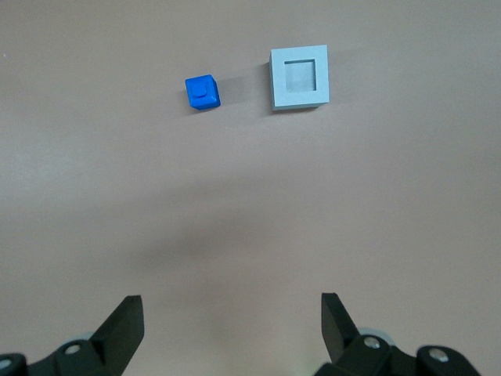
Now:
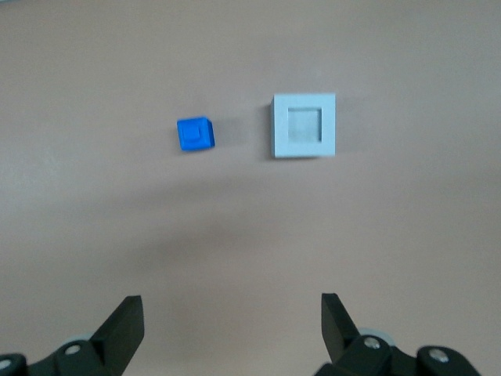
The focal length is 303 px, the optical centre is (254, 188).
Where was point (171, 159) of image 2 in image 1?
[181, 117]
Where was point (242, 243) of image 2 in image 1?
[250, 190]
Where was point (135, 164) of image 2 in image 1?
[150, 123]
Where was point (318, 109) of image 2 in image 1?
[312, 60]
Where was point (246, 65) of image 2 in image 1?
[245, 25]
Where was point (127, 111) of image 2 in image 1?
[140, 75]
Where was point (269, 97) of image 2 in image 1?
[267, 53]
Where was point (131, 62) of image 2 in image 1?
[140, 29]
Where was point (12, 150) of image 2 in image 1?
[40, 117]
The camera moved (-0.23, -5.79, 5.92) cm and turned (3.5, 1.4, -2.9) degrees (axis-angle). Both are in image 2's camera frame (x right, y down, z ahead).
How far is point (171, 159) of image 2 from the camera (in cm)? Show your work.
Match in image 1: (181, 117)
Lens distortion: small
Without the rotation = (181, 117) rotated by (-3.5, -1.4, 2.9) degrees = (177, 132)
Parallax in y = 132 - 159 = -27 px
Pixels from centre = 132 - 188 = -56 px
Depth = (focal length * move down - pixels from centre * move ahead) / parallax = (303 * (-5.79) - (-56) * 5.92) / (-27) = (-1754.37 - (-331.52)) / (-27) = -1422.85 / (-27) = 52.7 cm
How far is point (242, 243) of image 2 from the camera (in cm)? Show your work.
Match in image 1: (250, 190)
Lens distortion: small
Without the rotation = (250, 190) rotated by (-3.5, -1.4, 2.9) degrees = (242, 208)
Parallax in y = 208 - 243 = -35 px
Pixels from centre = 208 - 188 = 20 px
Depth = (focal length * move down - pixels from centre * move ahead) / parallax = (303 * (-5.79) - 20 * 5.92) / (-35) = (-1754.37 - 118.4) / (-35) = -1872.77 / (-35) = 53.5 cm
